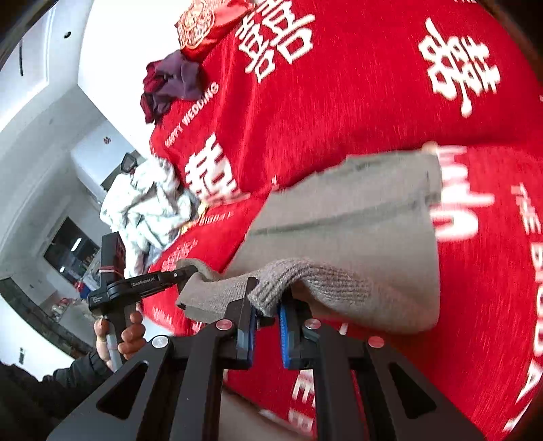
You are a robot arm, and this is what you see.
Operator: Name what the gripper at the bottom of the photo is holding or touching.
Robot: part of a grey knit garment
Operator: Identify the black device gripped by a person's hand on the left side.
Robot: It is another hand-held gripper.
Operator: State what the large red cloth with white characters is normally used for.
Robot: covering a bed
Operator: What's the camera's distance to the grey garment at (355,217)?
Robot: approx. 31.5 cm
